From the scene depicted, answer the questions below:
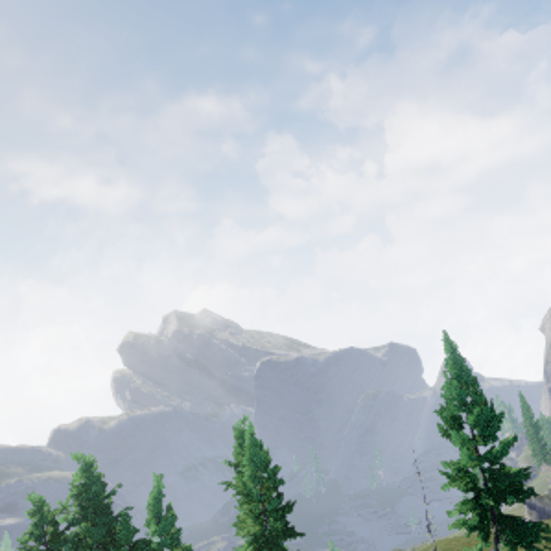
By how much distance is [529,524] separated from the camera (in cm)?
2799

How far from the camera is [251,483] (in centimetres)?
4190

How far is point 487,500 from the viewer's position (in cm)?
2811

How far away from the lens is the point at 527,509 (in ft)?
253

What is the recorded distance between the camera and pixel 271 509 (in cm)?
4132

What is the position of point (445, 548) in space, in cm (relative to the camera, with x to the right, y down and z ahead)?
(1417, 2247, 4997)

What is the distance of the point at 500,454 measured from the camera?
1142 inches

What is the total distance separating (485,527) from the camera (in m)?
30.0

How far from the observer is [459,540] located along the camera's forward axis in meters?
50.4

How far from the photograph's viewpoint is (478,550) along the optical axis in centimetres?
2961

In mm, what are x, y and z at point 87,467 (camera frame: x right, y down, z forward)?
(-12935, 13109, 42186)

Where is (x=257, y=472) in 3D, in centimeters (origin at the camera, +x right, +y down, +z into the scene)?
(-123, 1380, 4274)
